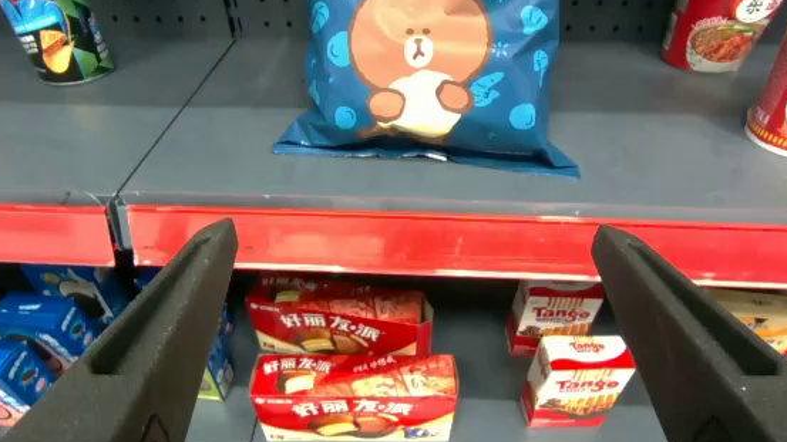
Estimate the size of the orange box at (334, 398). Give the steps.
Physical span ~ 23.9 cm
Opposite edges: (251, 398), (456, 398)
Span in pixels = 456 - 251 = 205 px
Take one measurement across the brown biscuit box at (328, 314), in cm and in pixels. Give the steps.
Physical span ~ 25.1 cm
Opposite edges: (249, 313), (431, 317)
Span in pixels = sqrt((431 - 249)**2 + (317 - 313)**2) = 182 px
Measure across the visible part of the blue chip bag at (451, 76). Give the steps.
Physical span ~ 16.3 cm
Opposite edges: (304, 64), (548, 84)
Span in pixels = sqrt((548 - 304)**2 + (84 - 64)**2) = 245 px
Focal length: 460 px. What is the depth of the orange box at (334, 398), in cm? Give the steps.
Distance = focal length * physical span / span in pixels = 460 * 23.9 / 205 = 53.6 cm
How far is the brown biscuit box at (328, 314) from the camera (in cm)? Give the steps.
Distance = focal length * physical span / span in pixels = 460 * 25.1 / 182 = 63.4 cm
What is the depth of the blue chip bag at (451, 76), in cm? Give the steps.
Distance = focal length * physical span / span in pixels = 460 * 16.3 / 245 = 30.6 cm
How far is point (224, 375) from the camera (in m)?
0.644
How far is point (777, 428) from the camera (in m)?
0.068
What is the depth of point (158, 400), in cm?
7.9
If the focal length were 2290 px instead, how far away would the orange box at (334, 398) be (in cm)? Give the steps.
Distance = focal length * physical span / span in pixels = 2290 * 23.9 / 205 = 267.0 cm
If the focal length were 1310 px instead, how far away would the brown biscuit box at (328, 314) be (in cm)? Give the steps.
Distance = focal length * physical span / span in pixels = 1310 * 25.1 / 182 = 180.7 cm
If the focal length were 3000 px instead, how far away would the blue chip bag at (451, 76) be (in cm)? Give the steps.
Distance = focal length * physical span / span in pixels = 3000 * 16.3 / 245 = 199.6 cm
